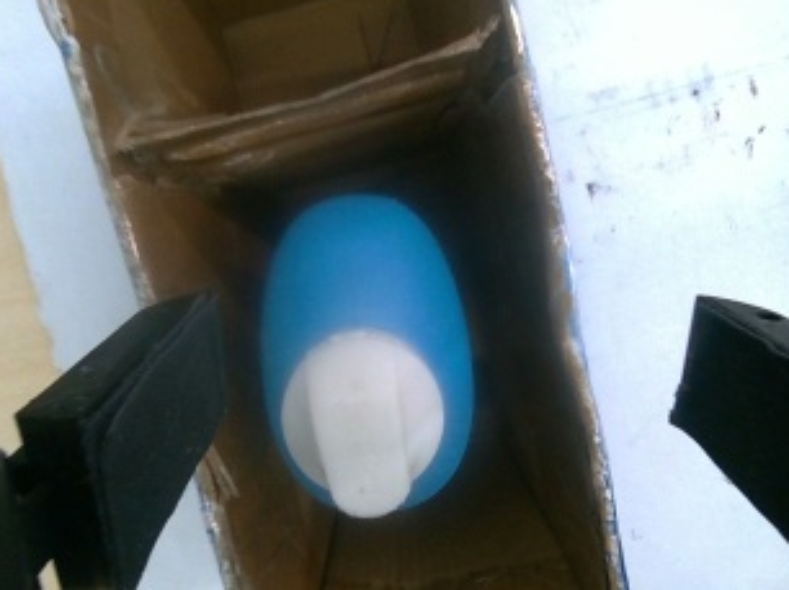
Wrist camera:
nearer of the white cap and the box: The white cap
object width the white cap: 3.2 centimeters
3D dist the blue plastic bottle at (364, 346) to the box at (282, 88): 21.6 centimeters
